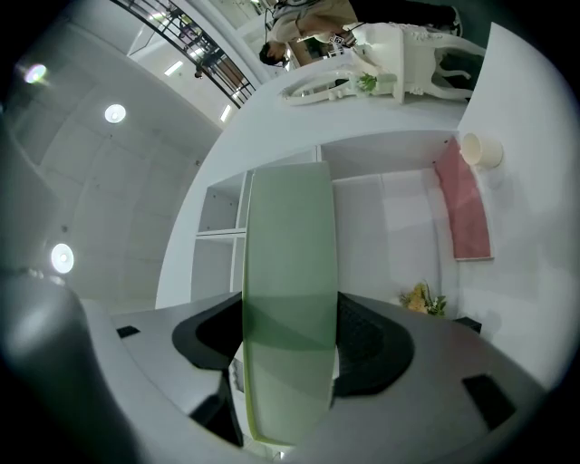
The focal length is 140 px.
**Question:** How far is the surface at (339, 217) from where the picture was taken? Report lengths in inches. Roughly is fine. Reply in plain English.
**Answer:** The surface at (339, 217) sits about 23 inches away.

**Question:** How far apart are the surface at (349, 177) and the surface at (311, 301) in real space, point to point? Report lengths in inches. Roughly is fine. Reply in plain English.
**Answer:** Straight line: 25 inches.

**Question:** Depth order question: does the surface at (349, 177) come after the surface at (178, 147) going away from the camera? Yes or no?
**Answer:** no

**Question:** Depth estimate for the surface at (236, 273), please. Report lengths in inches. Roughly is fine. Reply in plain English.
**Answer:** 18 inches from the camera.

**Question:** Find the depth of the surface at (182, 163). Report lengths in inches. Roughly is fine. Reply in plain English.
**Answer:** About 148 inches from the camera.

